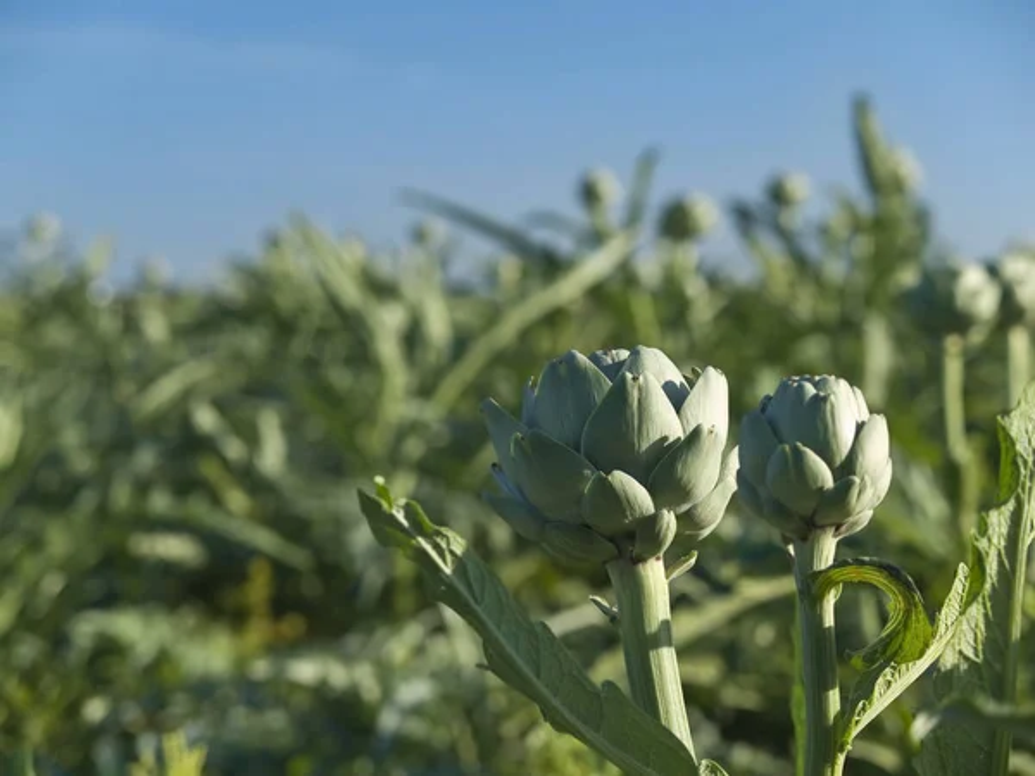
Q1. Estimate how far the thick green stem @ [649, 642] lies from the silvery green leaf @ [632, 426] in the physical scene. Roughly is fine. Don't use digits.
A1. Nine centimetres

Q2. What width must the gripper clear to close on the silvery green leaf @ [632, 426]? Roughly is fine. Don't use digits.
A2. Four centimetres

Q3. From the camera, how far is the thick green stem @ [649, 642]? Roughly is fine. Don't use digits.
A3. Eighty-two centimetres

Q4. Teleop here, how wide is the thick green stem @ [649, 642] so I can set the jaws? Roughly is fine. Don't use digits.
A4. Two centimetres

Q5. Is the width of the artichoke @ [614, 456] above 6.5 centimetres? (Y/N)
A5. Y

